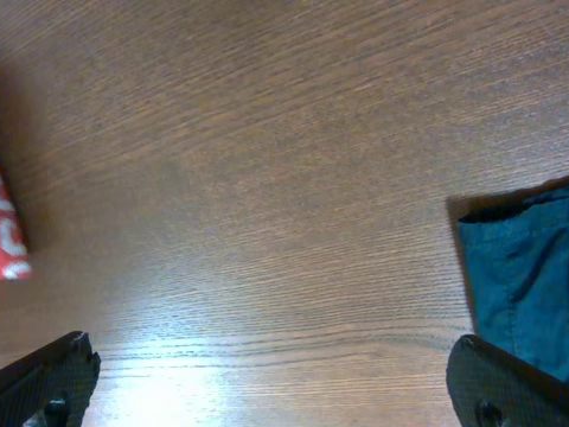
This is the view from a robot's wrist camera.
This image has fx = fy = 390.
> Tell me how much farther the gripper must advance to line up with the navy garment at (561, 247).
10.2cm
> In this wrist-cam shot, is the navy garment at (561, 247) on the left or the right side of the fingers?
Right
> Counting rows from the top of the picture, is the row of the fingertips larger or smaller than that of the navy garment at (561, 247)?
Larger
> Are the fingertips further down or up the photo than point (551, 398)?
Up
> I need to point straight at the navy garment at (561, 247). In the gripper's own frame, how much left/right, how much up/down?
15.0cm to the right, then 2.8cm down
